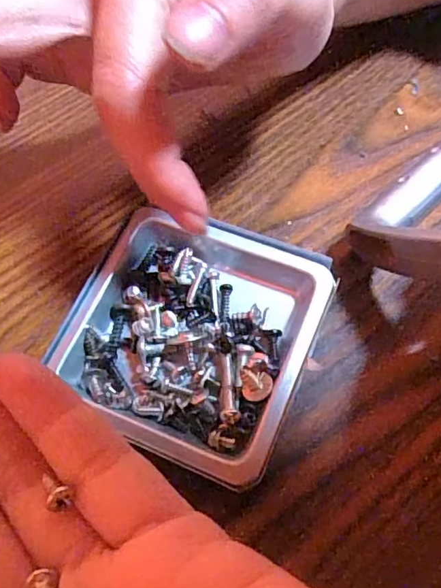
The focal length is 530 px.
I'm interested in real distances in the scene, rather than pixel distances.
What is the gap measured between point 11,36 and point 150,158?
45 millimetres

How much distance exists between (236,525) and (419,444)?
0.185ft

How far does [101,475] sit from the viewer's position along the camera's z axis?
10.8 centimetres

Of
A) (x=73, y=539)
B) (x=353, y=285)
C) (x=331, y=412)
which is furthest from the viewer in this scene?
(x=353, y=285)

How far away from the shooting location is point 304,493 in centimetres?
14.4

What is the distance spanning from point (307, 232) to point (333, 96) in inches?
2.85

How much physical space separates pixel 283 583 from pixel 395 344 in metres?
0.091

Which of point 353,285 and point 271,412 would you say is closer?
point 271,412

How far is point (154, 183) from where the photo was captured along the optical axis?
0.137 metres

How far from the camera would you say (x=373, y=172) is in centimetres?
20.2

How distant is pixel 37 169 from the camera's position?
0.206 metres

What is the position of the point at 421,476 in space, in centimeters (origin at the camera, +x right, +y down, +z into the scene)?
(5.5, 5.0, 14.4)

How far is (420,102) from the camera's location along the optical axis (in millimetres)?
221

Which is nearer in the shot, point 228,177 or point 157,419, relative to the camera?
point 157,419

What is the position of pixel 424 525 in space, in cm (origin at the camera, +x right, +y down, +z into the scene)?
(5.4, 6.1, 13.8)

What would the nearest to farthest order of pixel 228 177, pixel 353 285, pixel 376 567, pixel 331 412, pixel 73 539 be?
pixel 73 539 → pixel 376 567 → pixel 331 412 → pixel 353 285 → pixel 228 177

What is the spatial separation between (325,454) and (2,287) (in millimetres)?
118

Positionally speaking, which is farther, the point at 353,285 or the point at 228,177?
the point at 228,177

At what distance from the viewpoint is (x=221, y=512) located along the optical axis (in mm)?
141

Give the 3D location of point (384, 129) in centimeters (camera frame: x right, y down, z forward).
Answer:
(6.6, -6.6, 21.4)

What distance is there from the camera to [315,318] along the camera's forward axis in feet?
0.512

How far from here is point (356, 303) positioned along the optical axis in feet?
0.568

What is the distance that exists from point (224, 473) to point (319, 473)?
2.7 cm
